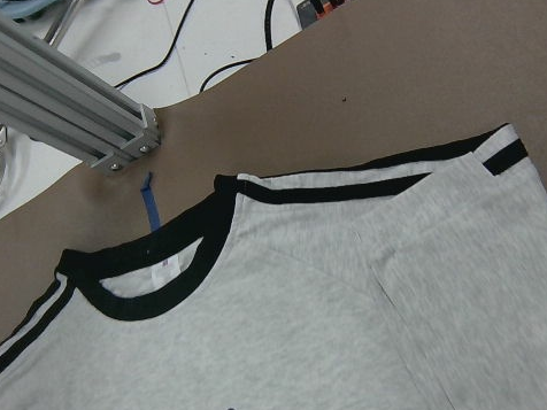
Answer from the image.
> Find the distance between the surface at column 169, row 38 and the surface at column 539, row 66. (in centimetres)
46.8 cm.
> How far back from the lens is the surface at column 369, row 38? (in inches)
16.0 in.
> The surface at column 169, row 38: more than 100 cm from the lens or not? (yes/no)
No.
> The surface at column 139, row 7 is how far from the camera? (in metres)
0.722 m.
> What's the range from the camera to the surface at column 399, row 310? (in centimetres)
32.9 cm.
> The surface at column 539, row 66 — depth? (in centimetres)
33.7 cm.
